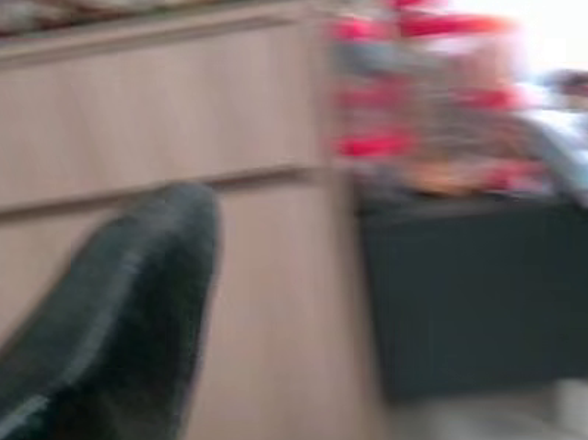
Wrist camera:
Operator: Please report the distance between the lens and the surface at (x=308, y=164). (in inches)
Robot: 25.3 inches.
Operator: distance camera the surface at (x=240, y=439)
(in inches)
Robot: 30.9 inches.
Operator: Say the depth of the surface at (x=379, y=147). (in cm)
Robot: 83.0 centimeters.
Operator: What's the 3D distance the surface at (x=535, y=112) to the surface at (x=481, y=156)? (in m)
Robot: 0.207 meters.
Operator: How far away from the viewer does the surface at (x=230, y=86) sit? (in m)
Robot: 0.618 meters.
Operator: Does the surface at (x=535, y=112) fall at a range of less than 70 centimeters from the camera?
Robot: Nope.
